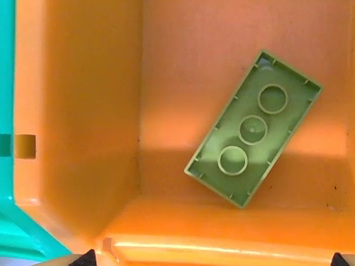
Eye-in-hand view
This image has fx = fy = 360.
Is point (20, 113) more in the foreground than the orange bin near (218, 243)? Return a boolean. True
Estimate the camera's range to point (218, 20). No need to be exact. About 170 millimetres.
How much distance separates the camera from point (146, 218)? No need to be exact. About 149 millimetres.
